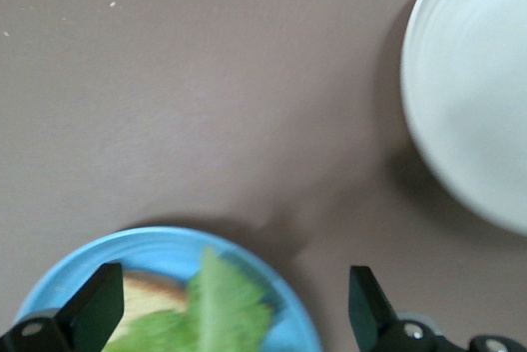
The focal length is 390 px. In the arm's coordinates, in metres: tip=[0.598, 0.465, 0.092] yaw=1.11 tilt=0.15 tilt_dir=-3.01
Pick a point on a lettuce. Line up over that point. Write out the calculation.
Lettuce: pixel (218, 336)
Where the gripper would land: (260, 222)
Gap right in the picture ≈ -0.023 m
Gap up in the picture ≈ -0.058 m
Picture right, in the arm's axes = (cos(yaw), sin(yaw)) = (cos(1.11), sin(1.11)) = (0.445, 0.896)
Picture up, in the arm's axes = (-sin(yaw), cos(yaw)) = (-0.896, 0.445)
Move = gap right × picture right + gap up × picture up = -0.023 × (0.445, 0.896) + (-0.058) × (-0.896, 0.445) = (0.042, -0.046) m
Goal = tip + move = (0.598, 0.465) + (0.042, -0.046) = (0.640, 0.419) m
Distance to move = √(0.042² + (-0.046)²) = 0.062 m
Lined up to begin with (within 0.02 m)? 0.062 ≥ 0.02, so no
